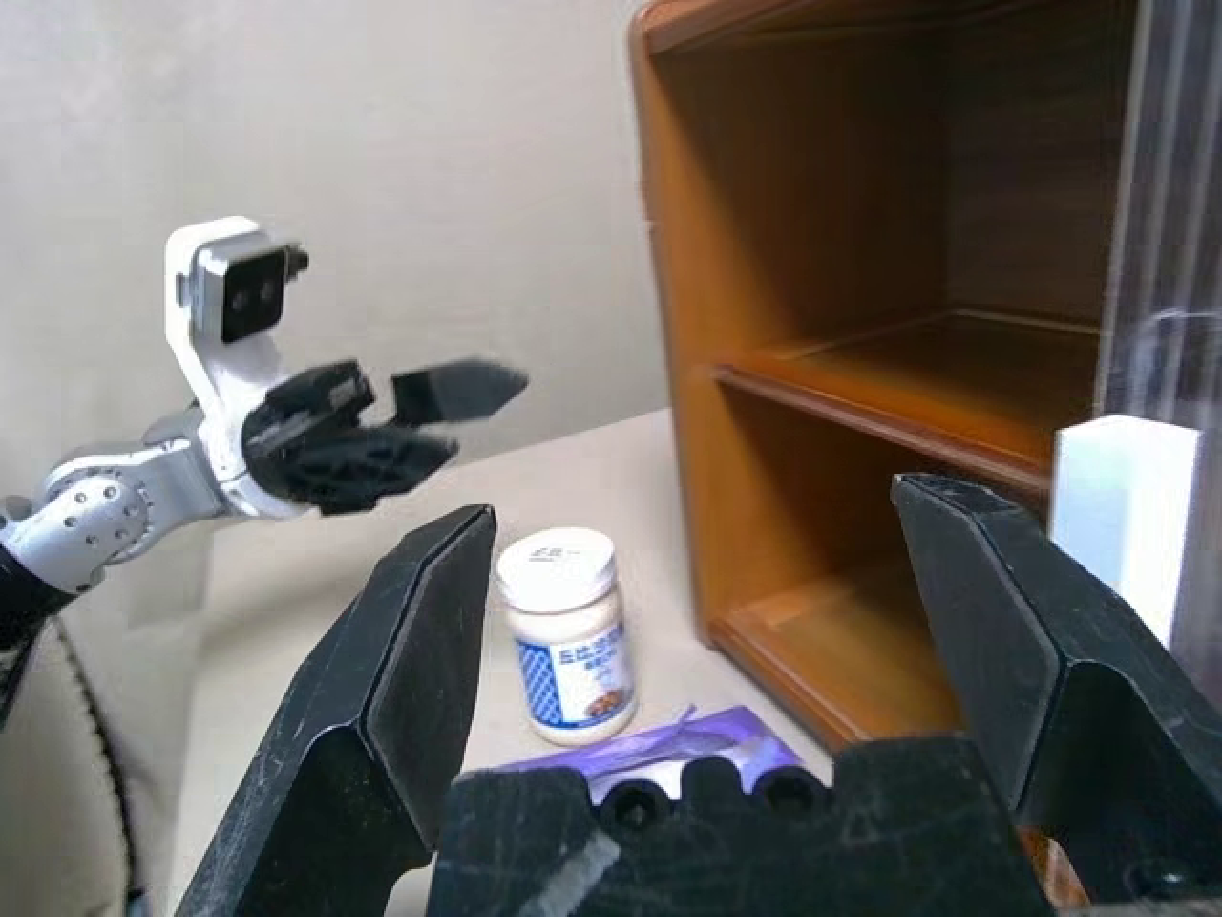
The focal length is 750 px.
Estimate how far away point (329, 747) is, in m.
0.066
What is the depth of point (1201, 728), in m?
0.060
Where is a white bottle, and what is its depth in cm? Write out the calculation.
Location: (558, 583)
Edges: (518, 644), (624, 628)
Apparent span = sqrt((624 - 518)^2 + (644 - 628)^2) = 107 px
Real span: about 4.9 cm
Depth = focal length * real span / apparent span = 750 * 4.9 / 107 = 34.3 cm
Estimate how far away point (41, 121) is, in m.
0.744
